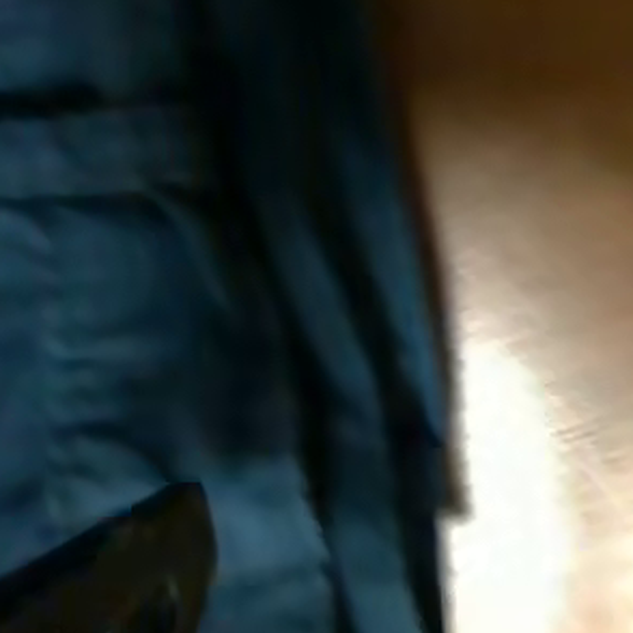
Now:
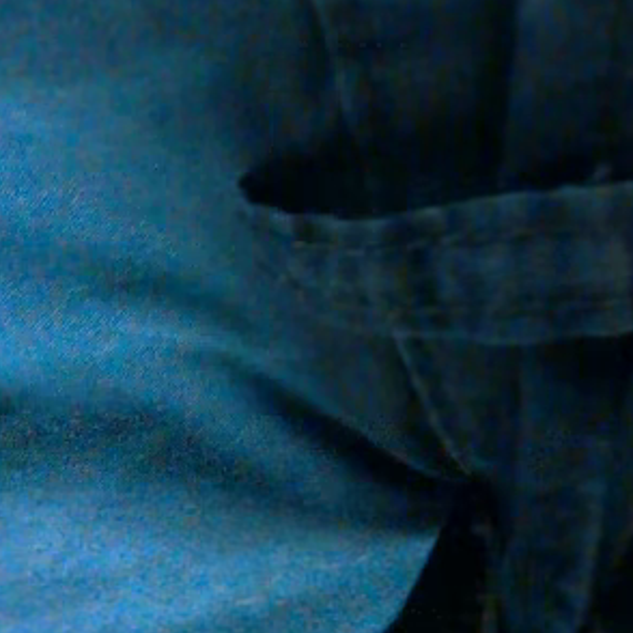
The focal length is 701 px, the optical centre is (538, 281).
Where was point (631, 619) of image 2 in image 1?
on the gripper
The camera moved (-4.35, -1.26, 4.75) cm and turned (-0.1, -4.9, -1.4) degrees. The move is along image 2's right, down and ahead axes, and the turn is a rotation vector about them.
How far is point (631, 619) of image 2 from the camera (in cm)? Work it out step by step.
Match in image 1: it moves with the camera, so can't triangulate
Estimated depth ≈ 6.3 cm
